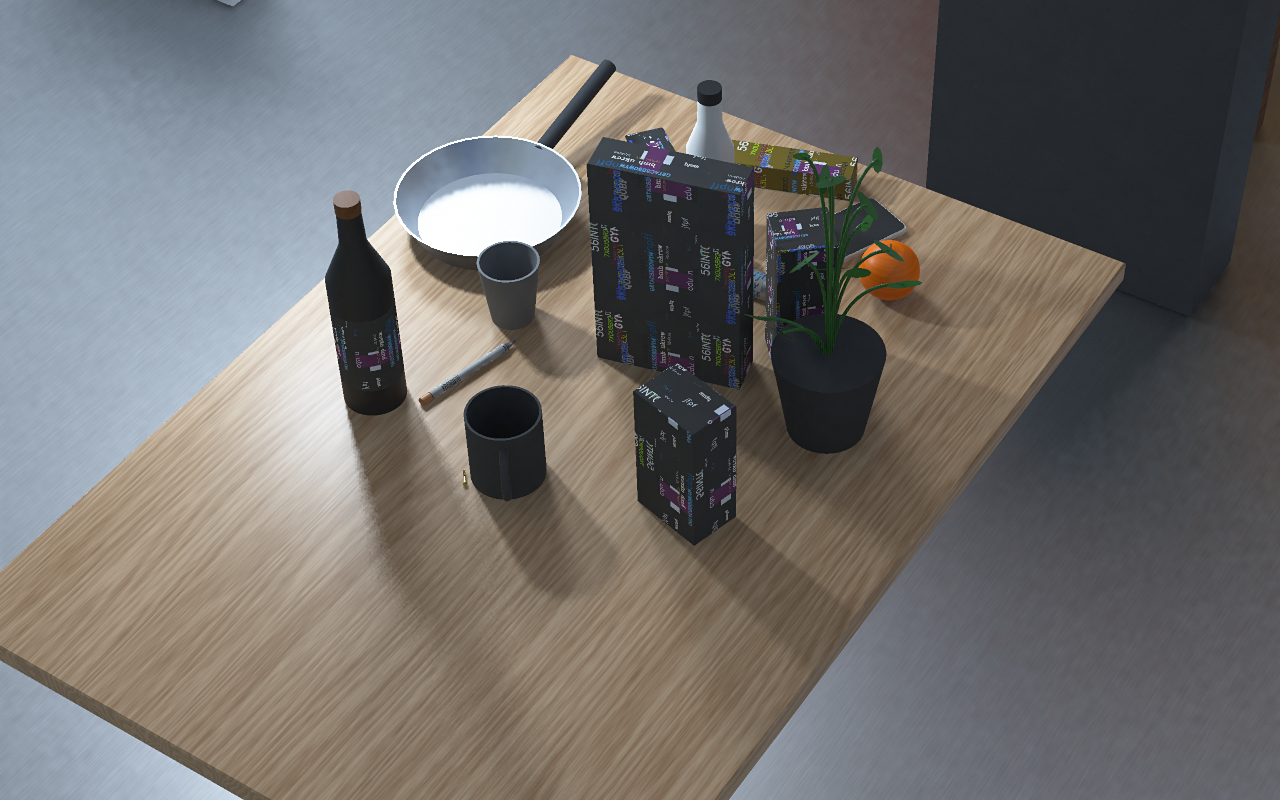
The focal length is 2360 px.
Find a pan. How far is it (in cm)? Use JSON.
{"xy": [494, 189], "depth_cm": 308.2}
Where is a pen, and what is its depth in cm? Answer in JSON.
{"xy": [465, 373], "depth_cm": 282.9}
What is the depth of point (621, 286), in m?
2.758
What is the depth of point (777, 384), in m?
2.698
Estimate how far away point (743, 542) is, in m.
2.636
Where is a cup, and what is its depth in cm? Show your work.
Location: (510, 282)
Endpoints: (508, 241), (508, 329)
Size in pixels = 329 - 241 = 88 px
True size ≈ 10.7 cm
Distance from the camera = focal length × true size / size in pixels = 2360 × 10.7 / 88 = 287.0 cm
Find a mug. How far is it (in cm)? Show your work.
Location: (505, 442)
Endpoints: (499, 386), (512, 498)
Size in pixels = √((512 - 499)² + (498 - 386)²) = 113 px
True size ≈ 13.0 cm
Distance from the camera = focal length × true size / size in pixels = 2360 × 13.0 / 113 = 271.5 cm
